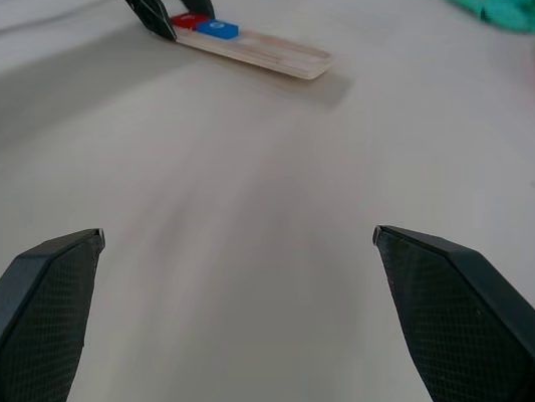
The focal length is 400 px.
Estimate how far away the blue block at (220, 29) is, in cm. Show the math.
Actual size ≈ 4.3 cm
Edge pixels: (198, 24), (238, 34)
Apparent size = sqrt((238 - 198)^2 + (34 - 24)^2) = 41 px
Distance = focal length * actual size / apparent size = 400 * 4.3 / 41 = 42.0 cm
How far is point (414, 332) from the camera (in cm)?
8.4
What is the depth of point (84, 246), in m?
0.09
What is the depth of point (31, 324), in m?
0.06
